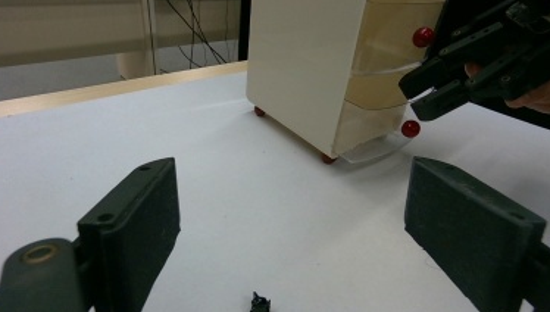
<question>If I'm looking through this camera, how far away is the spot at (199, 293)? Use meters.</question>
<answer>About 0.21 m.</answer>
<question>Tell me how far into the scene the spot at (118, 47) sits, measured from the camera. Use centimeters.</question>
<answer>Somewhere near 160 cm.</answer>
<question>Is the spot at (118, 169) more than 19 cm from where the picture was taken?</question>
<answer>yes</answer>
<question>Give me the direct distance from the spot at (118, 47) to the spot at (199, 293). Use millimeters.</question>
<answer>Around 1702 mm.</answer>
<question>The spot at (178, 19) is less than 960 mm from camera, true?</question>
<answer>no</answer>
